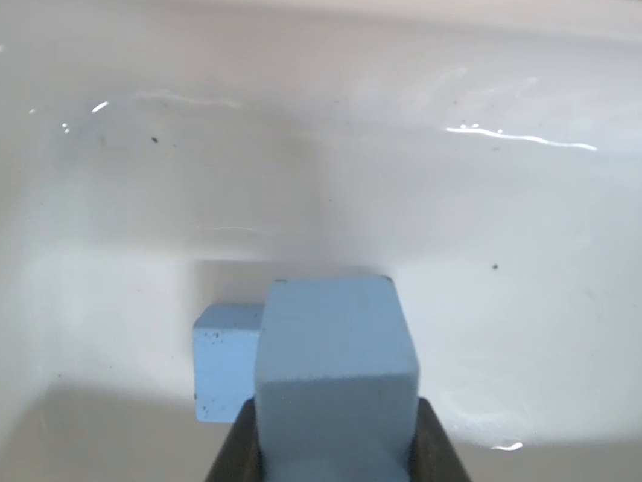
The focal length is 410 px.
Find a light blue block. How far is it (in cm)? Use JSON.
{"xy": [336, 366], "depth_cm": 7.2}
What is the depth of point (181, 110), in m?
0.123
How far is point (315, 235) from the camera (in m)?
0.126
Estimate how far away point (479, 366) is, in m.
0.130
